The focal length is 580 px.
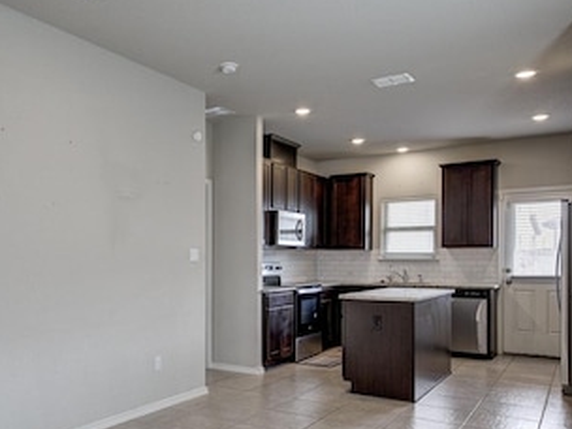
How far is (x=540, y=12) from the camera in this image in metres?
4.17

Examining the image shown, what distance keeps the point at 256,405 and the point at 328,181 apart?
4782 millimetres

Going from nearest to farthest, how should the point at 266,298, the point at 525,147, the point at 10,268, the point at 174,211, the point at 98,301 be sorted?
the point at 10,268 < the point at 98,301 < the point at 174,211 < the point at 266,298 < the point at 525,147

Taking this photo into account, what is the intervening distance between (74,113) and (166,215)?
4.25ft

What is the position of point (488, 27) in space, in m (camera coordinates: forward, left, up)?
(4.38, -1.31, 1.25)

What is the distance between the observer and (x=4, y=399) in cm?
331

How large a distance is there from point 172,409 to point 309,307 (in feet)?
10.2

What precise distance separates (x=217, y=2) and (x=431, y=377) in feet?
13.7

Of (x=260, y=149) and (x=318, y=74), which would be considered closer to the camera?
(x=318, y=74)

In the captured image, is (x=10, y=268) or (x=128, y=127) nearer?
(x=10, y=268)

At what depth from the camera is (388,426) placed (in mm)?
4577

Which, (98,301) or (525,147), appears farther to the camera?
(525,147)

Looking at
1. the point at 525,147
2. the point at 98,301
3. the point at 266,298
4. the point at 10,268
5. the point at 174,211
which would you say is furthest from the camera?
the point at 525,147

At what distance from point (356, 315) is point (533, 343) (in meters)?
3.64

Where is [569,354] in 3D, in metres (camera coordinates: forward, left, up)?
(5.99, -2.58, -1.34)

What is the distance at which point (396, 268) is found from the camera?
29.6 ft

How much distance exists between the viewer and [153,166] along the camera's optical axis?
4.84 metres

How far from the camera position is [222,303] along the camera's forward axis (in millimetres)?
6485

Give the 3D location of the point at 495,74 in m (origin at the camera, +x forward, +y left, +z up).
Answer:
(5.49, -1.72, 1.17)

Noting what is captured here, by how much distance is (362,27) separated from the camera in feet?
13.9

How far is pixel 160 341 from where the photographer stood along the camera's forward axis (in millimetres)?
4819

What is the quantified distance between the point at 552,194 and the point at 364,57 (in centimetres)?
450

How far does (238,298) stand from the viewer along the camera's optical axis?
21.0 feet
